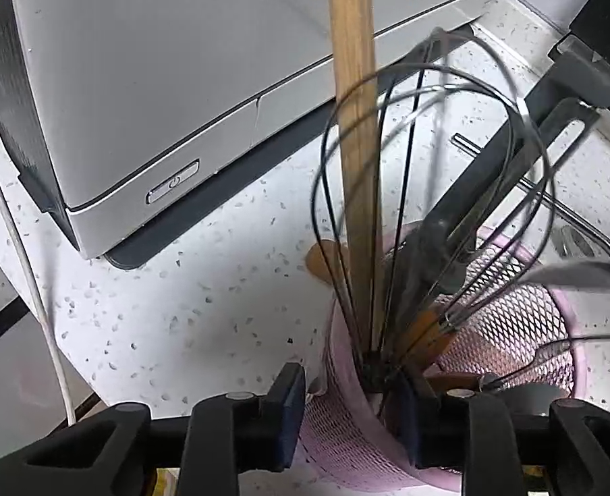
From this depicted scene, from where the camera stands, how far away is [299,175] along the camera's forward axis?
11.12 inches

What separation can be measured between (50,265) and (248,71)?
13.3 cm

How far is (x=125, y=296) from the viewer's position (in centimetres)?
22.9

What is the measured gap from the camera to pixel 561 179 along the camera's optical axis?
33.3cm

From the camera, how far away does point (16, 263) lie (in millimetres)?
223

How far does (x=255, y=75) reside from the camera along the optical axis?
0.20 m

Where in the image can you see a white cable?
(15, 236)

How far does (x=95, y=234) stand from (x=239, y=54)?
92 mm

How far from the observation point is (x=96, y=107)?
0.464ft

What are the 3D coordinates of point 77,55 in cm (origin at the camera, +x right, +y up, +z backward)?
(-6.2, 5.1, -11.9)

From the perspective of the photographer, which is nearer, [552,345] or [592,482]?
[592,482]

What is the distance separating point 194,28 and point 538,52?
0.35 m

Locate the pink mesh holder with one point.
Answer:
(508, 337)

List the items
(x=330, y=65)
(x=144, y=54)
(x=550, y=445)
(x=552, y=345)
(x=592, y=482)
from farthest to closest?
(x=330, y=65), (x=552, y=345), (x=144, y=54), (x=550, y=445), (x=592, y=482)

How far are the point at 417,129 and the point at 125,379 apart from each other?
0.770 feet

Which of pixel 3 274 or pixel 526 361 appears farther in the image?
pixel 3 274

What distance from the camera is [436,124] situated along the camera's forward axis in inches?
12.56

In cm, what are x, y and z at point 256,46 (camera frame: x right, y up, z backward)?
(-2.0, 7.8, -18.5)

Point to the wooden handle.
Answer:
(349, 40)

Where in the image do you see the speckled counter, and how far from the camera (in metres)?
[191, 277], 0.241 metres

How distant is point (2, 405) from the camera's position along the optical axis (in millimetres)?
275

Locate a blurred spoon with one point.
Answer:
[602,277]

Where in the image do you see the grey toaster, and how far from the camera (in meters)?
[191, 27], 0.147 meters
